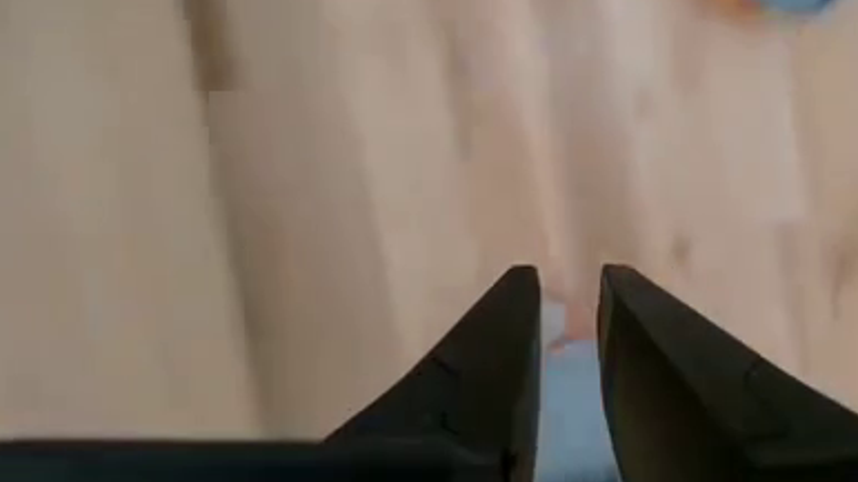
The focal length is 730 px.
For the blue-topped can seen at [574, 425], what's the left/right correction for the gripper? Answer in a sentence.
The arm's lateral step to align the jaws with the blue-topped can seen at [574, 425] is 1.8 cm to the right.
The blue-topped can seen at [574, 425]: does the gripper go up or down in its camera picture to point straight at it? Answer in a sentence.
In the camera picture, the jaws need to travel toward the blue-topped can seen at [574, 425] by going down.
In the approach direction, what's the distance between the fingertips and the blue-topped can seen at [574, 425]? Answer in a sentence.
Ignoring sideways offset, the blue-topped can seen at [574, 425] is ahead of the fingertips along the tool axis by 13.3 cm.
